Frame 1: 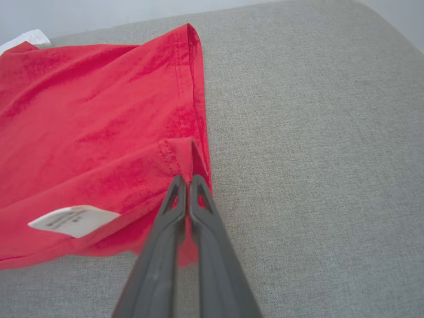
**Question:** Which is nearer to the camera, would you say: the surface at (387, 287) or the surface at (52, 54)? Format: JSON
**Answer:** {"estimate": "surface at (387, 287)"}

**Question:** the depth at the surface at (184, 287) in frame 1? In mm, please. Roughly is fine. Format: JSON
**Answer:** {"estimate_mm": 156}

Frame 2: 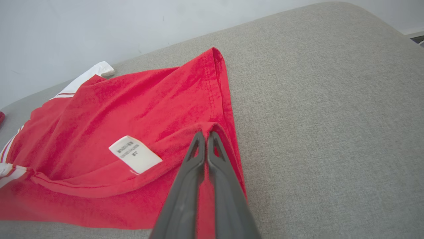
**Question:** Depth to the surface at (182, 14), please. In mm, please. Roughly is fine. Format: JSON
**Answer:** {"estimate_mm": 464}

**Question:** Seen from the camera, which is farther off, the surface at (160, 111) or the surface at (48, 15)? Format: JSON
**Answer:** {"estimate": "surface at (48, 15)"}

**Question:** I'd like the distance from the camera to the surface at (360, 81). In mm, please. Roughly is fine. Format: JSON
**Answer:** {"estimate_mm": 199}

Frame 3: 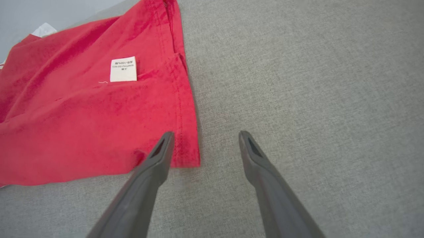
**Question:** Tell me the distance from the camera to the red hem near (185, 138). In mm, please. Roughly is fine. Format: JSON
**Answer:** {"estimate_mm": 138}

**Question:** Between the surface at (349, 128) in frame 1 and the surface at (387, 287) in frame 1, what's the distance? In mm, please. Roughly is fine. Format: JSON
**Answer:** {"estimate_mm": 133}

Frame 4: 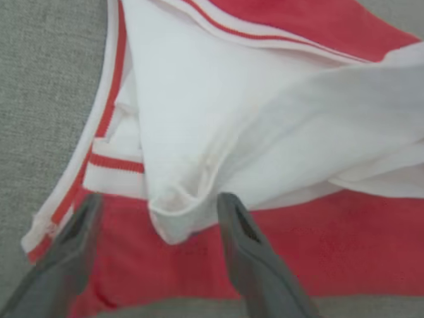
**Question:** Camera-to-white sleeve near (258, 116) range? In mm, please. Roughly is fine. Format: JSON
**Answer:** {"estimate_mm": 110}

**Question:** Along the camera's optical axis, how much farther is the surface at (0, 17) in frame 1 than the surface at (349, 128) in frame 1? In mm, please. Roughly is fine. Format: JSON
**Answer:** {"estimate_mm": 215}

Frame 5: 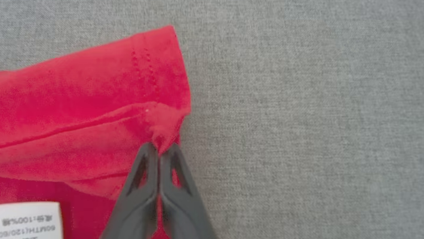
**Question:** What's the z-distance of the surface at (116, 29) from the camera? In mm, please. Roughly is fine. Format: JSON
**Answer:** {"estimate_mm": 149}

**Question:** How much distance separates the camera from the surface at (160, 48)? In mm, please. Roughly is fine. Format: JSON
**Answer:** {"estimate_mm": 118}

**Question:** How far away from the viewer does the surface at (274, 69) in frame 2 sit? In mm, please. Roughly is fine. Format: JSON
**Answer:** {"estimate_mm": 238}

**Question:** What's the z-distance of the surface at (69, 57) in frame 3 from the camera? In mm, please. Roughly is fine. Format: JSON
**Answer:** {"estimate_mm": 213}

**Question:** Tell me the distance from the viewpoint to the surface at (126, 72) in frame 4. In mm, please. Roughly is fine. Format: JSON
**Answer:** {"estimate_mm": 116}

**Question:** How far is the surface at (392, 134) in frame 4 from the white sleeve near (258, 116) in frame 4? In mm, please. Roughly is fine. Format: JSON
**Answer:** {"estimate_mm": 52}

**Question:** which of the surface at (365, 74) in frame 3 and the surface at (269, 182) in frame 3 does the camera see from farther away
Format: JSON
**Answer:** {"estimate": "surface at (365, 74) in frame 3"}

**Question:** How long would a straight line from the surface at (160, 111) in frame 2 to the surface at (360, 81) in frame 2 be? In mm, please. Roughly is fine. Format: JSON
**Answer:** {"estimate_mm": 268}

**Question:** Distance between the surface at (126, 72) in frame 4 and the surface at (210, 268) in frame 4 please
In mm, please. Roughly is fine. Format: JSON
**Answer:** {"estimate_mm": 83}

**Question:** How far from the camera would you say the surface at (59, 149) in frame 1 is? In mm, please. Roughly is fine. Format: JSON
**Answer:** {"estimate_mm": 196}

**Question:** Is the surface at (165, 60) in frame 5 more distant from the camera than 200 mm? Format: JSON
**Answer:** {"estimate": false}

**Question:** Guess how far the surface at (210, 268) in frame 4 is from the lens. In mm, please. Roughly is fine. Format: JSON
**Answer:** {"estimate_mm": 123}

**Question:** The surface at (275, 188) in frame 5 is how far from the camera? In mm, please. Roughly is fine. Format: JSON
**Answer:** {"estimate_mm": 135}

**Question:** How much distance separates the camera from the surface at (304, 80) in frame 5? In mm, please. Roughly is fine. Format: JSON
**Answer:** {"estimate_mm": 153}

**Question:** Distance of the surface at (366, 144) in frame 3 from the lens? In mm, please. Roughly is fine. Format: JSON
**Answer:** {"estimate_mm": 119}

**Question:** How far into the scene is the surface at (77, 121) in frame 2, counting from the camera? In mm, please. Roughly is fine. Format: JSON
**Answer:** {"estimate_mm": 252}

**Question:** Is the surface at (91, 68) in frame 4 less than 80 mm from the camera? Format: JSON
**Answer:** {"estimate": false}

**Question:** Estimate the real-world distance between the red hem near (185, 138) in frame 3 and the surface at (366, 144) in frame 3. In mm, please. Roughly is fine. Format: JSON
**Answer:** {"estimate_mm": 140}

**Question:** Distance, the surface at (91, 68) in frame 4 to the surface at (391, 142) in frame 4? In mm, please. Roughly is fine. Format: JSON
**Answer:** {"estimate_mm": 115}

